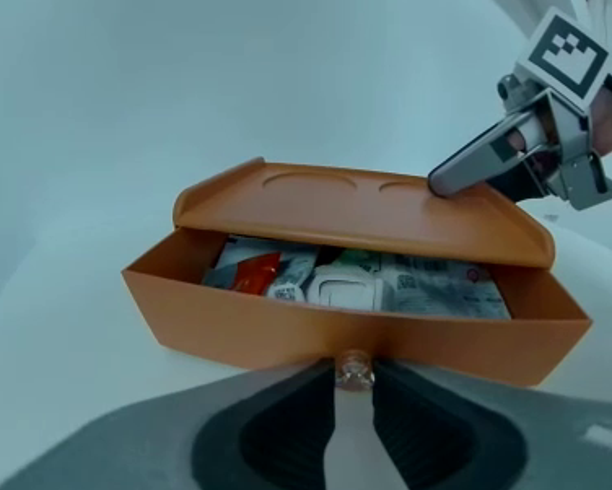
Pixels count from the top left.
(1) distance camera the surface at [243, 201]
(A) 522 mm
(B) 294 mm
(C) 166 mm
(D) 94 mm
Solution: (C) 166 mm
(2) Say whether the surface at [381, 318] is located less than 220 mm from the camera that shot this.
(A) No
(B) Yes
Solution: (B) Yes
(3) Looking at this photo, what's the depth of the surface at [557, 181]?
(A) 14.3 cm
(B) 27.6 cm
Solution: (A) 14.3 cm
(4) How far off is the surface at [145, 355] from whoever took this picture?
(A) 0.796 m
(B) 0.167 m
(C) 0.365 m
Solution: (B) 0.167 m
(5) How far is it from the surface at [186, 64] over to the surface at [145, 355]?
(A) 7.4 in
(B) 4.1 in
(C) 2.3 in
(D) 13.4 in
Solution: (D) 13.4 in
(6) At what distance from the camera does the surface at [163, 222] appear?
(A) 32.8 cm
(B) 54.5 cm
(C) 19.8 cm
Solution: (A) 32.8 cm
